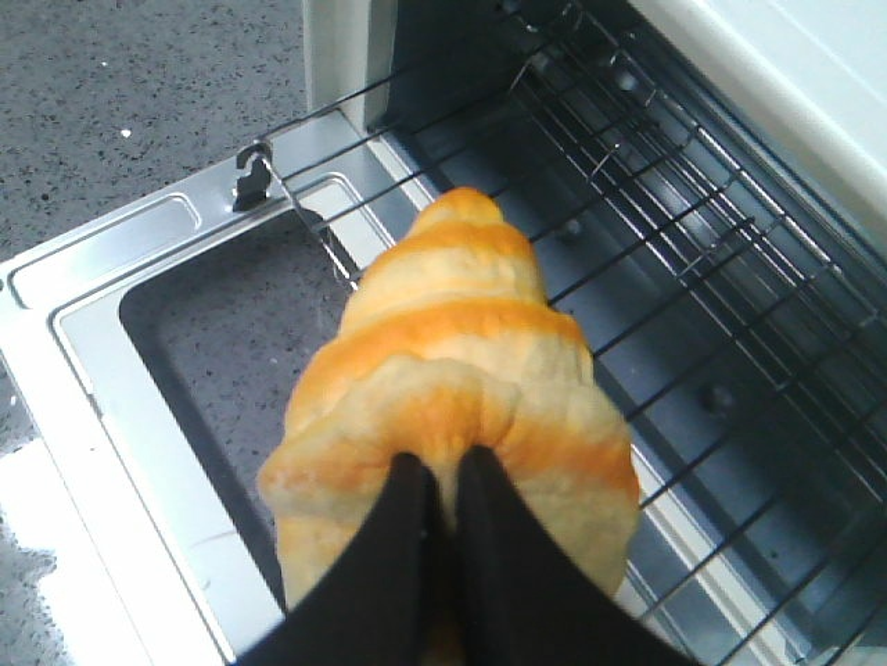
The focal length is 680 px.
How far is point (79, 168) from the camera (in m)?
0.316
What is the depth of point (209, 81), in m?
0.350
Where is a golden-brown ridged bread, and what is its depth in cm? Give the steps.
Location: (451, 357)
Opposite edges: (291, 400), (598, 388)
Size in pixels = sqrt((598 - 291)**2 + (400 - 388)**2) = 307 px
Real size ~ 6.0 cm
Depth = focal length * real size / size in pixels = 680 * 6.0 / 307 = 13.3 cm
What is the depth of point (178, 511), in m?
0.226
